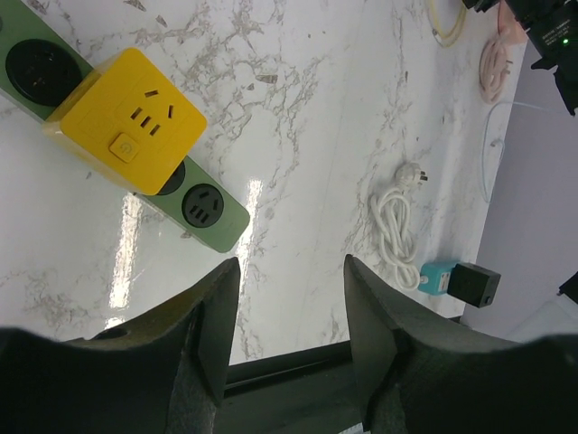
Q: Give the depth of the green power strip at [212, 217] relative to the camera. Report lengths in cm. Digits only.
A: 29.8
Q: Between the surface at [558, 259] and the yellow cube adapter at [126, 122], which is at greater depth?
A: surface at [558, 259]
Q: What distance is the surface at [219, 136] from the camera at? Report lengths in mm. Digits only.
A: 322
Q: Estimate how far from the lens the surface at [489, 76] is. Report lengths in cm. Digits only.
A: 64.4
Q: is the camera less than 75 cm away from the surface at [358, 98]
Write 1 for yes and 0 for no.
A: 1
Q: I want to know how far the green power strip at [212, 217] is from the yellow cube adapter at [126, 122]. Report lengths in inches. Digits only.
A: 4.9
